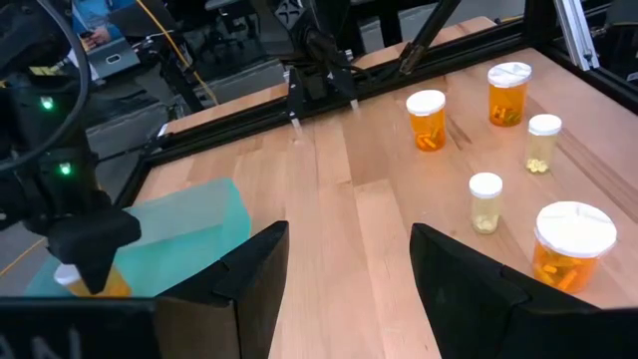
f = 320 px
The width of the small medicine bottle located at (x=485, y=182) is 2.3 cm.
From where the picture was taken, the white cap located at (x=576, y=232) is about 22.3 cm away.
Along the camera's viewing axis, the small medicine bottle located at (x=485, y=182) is 28.3 cm out.
